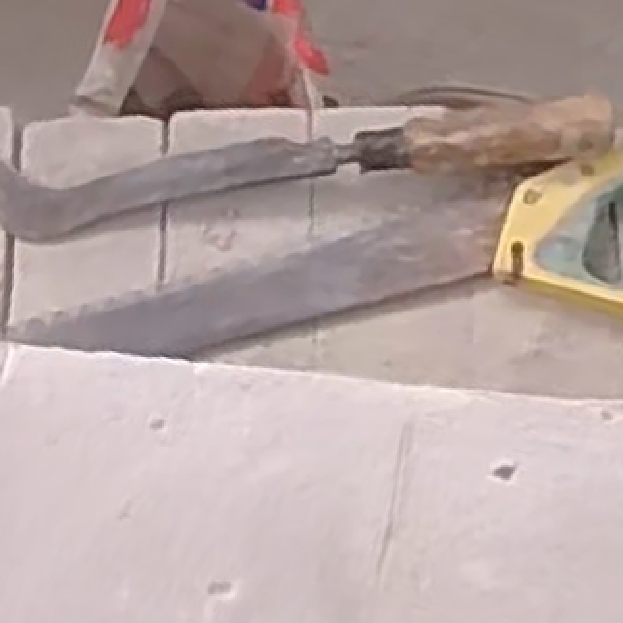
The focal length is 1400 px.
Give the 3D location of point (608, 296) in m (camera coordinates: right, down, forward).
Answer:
(0.189, -0.010, 0.901)

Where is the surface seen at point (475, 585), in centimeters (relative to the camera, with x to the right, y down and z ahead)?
(6.3, 10.5, 54.0)

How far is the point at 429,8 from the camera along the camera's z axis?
1.776 m

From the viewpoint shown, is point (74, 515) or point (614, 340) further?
point (614, 340)

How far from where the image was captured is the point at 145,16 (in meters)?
1.216

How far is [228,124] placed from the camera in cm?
99.1

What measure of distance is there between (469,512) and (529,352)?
0.368m

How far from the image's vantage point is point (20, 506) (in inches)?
21.78

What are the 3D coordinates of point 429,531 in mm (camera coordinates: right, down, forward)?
(46, 86, 548)

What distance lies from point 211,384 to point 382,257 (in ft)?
1.210

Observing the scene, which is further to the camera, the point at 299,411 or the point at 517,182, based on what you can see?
the point at 517,182

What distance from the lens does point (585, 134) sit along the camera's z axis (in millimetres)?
904

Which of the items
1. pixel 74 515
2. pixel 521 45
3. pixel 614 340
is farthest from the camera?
pixel 521 45

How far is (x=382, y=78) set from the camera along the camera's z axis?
1727 mm

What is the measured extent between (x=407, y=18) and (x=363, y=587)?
1.326 m

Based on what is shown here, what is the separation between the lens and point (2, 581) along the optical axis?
541mm

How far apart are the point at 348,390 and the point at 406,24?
126.6 cm

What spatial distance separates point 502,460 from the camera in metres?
0.559

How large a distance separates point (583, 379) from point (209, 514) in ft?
1.342

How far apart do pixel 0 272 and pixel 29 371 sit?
363 millimetres

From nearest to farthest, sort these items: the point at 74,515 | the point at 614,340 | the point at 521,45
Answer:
the point at 74,515, the point at 614,340, the point at 521,45

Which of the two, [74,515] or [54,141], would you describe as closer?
[74,515]

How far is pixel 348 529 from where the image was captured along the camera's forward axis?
21.53 inches
